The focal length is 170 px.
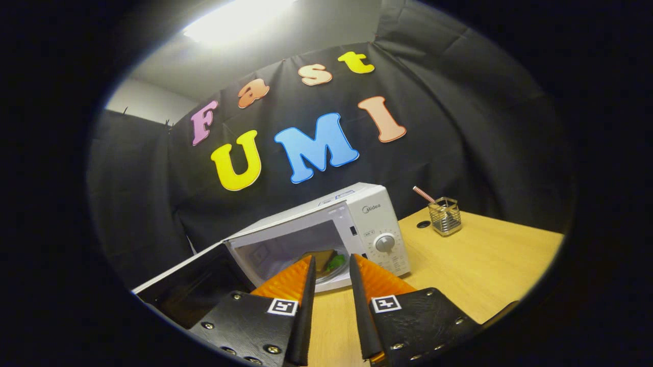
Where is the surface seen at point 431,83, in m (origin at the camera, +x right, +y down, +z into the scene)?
(0.492, -0.599, 0.540)

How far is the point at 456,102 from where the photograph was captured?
477 millimetres

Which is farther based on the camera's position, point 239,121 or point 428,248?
point 239,121

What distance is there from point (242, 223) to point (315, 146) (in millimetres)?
576

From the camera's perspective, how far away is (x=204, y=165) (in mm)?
777

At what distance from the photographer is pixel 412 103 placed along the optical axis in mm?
664

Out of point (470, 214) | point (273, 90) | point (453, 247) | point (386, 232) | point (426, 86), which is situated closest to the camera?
point (386, 232)

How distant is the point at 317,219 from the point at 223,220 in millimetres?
731

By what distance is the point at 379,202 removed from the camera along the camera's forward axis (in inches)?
11.15

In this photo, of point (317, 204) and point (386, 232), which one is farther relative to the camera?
point (317, 204)

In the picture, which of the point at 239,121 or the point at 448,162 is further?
the point at 239,121

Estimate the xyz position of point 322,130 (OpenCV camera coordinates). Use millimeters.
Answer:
(-40, -319, 737)

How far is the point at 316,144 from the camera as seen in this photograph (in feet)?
2.421

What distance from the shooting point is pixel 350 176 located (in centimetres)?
72.9

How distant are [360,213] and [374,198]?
0.038m

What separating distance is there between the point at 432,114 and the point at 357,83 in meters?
0.437

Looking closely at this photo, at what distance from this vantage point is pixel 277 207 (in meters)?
0.752

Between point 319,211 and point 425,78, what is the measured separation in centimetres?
88.8

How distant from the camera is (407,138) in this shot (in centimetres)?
70.1

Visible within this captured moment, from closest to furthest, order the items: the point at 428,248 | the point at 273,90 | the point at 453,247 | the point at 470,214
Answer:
the point at 453,247 → the point at 428,248 → the point at 470,214 → the point at 273,90

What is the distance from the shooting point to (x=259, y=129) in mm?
761

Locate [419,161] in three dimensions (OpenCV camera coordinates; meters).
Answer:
(0.408, -0.152, 0.685)

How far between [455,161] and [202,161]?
1363 mm
